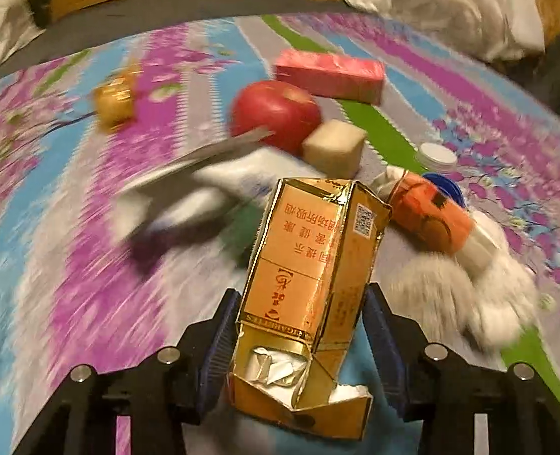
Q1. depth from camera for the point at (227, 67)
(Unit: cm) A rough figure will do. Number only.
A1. 39

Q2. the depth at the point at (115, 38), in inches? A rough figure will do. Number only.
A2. 22

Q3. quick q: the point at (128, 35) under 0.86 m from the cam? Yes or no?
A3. yes

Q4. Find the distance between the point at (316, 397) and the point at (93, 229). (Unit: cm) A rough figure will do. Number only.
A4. 18

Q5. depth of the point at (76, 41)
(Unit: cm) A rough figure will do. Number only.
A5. 60

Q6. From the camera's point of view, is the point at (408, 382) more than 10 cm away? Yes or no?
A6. no

